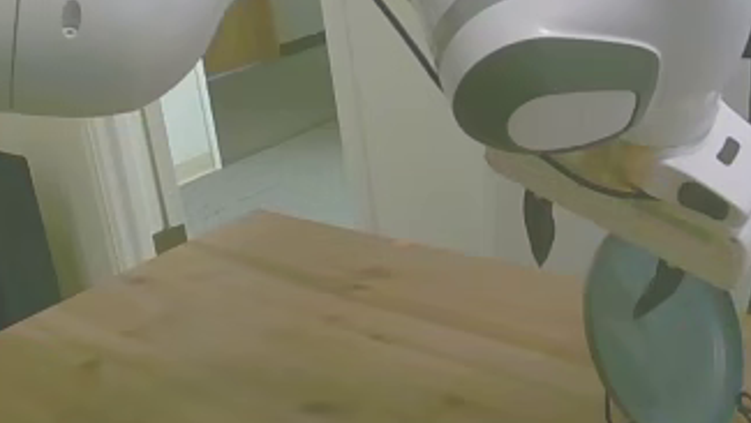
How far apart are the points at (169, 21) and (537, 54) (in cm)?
18.0
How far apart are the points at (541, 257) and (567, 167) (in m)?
0.12
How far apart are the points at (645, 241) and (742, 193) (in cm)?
9.8
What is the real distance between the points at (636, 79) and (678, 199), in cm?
12.2
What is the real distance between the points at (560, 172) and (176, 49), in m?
0.32
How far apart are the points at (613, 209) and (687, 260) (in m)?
0.06
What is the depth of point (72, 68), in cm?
37.6
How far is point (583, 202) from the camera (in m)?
0.63
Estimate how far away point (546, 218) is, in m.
0.68
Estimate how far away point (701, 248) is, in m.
0.59
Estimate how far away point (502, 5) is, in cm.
46.8
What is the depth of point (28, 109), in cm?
39.5
